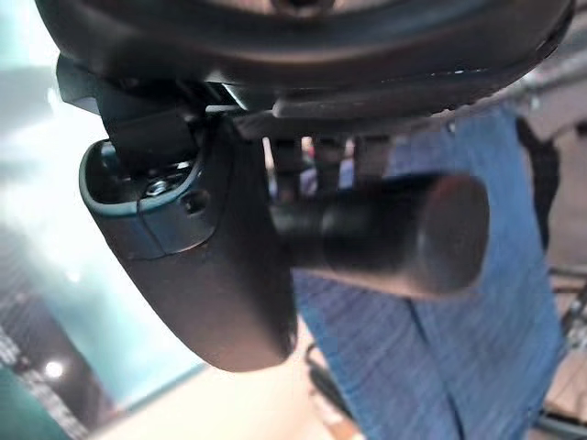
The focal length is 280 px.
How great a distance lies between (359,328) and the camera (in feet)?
0.81

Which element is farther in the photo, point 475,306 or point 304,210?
point 475,306

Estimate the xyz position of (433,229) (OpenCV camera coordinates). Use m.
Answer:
(0.036, 0.000, 0.071)

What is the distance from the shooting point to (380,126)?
0.08 m

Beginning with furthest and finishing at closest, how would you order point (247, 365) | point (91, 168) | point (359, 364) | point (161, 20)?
1. point (359, 364)
2. point (247, 365)
3. point (91, 168)
4. point (161, 20)

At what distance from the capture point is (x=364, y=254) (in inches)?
3.31

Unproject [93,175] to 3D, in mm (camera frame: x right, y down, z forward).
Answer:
(-44, -11, 60)

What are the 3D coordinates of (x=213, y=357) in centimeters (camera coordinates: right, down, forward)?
(-2.4, 3.9, 8.3)

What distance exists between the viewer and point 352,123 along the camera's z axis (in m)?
0.07

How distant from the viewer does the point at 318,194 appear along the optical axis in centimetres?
10.0

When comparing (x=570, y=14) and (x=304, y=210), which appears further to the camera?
(x=304, y=210)

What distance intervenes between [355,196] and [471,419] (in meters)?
0.36

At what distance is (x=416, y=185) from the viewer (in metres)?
0.07

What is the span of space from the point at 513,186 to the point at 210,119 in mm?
474

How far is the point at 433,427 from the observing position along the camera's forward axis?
0.907 feet

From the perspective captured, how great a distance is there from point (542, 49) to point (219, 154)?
66 mm

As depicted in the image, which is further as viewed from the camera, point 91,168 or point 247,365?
point 247,365

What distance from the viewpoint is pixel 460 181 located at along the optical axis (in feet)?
0.24

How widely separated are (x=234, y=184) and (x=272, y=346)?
49mm

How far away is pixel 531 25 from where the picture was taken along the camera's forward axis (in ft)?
0.15

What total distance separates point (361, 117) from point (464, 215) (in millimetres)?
39

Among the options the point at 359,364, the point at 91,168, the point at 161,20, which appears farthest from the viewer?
the point at 359,364

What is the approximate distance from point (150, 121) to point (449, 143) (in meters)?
0.38
